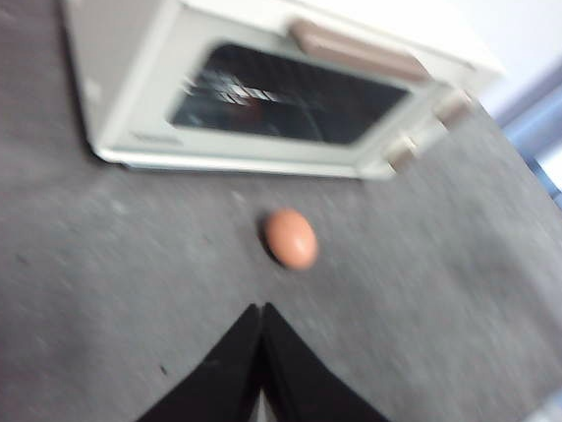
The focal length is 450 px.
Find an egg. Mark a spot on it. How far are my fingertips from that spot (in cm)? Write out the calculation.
Where the fingertips would meet: pixel (265, 315), depth ≈ 12.3 cm
Egg: pixel (290, 239), depth ≈ 41.1 cm
Ahead = object depth - fingertip depth = 41.1 - 12.3 = 28.8 cm
Right of the fingertips ≈ 2.5 cm
Down from the fingertips ≈ -0.1 cm
Straight-line distance = √(ahead² + right² + down²) = √(28.8² + 2.5² + (-0.1)²) = 28.9 cm
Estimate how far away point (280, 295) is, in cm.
40.8
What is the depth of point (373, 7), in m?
0.340
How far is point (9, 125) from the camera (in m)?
0.359
